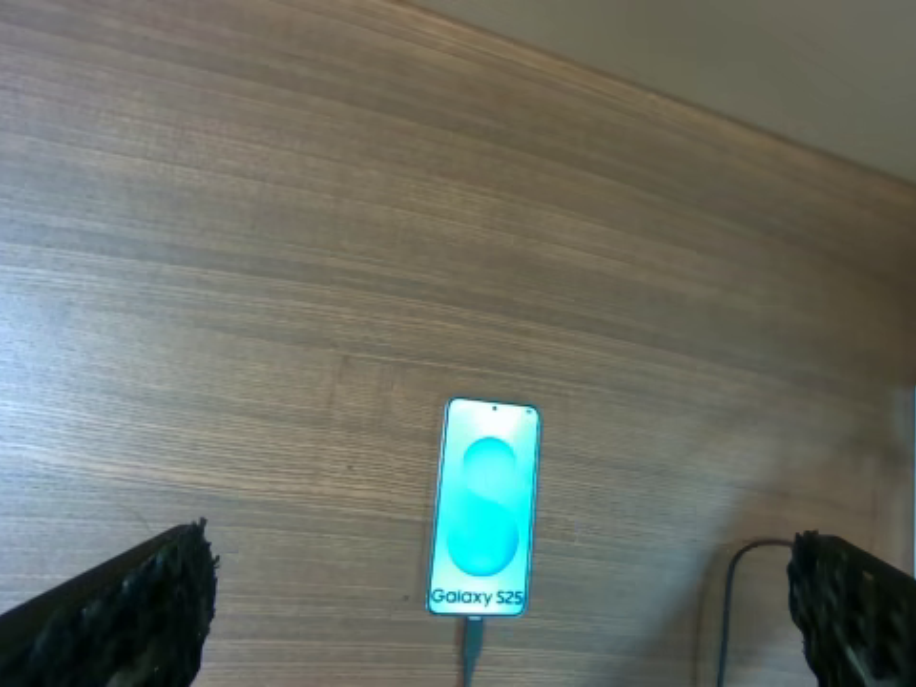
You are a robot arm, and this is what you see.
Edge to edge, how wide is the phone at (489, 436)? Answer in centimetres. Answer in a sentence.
To fit around the phone at (489, 436), the fingers should spread 6.8 cm.
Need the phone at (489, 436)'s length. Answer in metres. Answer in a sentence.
In real life, the phone at (489, 436) is about 0.145 m long.
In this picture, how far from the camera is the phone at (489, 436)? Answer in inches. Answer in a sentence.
The distance from the camera to the phone at (489, 436) is 17.3 in.
